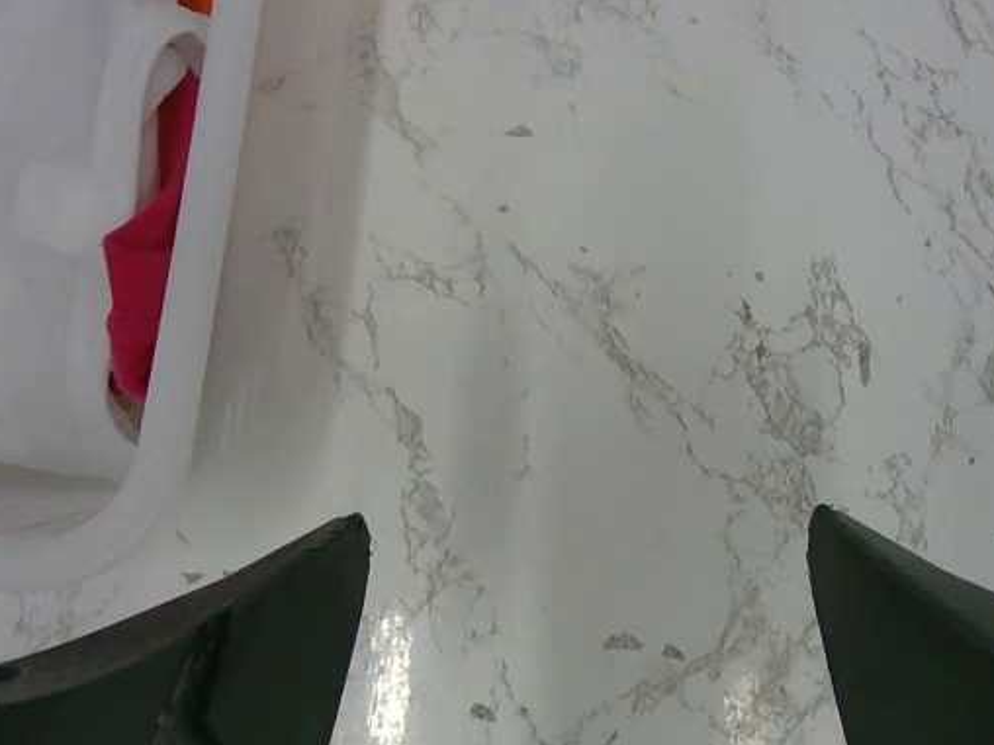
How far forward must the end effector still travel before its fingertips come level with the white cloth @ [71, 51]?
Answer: 16.1 cm
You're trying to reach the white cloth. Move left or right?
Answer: Left
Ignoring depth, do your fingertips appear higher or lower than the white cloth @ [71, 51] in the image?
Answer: Lower
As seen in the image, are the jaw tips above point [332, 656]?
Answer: Yes
